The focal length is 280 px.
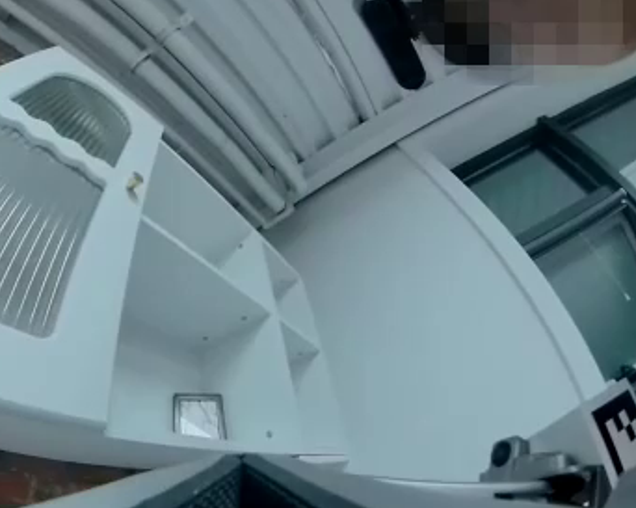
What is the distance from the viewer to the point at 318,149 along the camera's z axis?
6.145 ft

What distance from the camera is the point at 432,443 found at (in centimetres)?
84.3

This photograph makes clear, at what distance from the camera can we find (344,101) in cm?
171.8

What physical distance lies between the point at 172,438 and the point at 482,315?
3.697 ft

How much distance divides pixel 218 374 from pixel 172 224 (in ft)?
1.473

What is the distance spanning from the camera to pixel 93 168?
29.7cm

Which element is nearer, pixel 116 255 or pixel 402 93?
pixel 116 255

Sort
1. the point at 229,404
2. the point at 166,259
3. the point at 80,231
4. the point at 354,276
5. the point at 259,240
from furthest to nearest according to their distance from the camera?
the point at 354,276 > the point at 259,240 > the point at 229,404 > the point at 166,259 > the point at 80,231

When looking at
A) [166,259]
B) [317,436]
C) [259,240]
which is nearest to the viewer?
[166,259]

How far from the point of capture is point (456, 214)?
4.376 ft

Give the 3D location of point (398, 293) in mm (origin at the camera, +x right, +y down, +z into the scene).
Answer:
(349, 158, 1236)

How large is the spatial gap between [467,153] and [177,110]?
168.3 cm

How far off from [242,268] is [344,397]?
2.232 ft

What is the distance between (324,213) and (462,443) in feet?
4.348

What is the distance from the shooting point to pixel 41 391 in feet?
0.375

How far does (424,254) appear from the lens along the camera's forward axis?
129.3 cm

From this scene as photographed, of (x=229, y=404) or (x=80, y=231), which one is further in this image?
(x=229, y=404)

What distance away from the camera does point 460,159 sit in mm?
1836

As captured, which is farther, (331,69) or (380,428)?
(331,69)

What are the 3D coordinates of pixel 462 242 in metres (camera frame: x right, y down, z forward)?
(0.622, -0.064, 1.247)

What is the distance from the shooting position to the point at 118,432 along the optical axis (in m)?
0.171

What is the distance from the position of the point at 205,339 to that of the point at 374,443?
0.745 m

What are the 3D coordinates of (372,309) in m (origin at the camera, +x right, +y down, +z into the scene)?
(0.243, 0.235, 1.241)
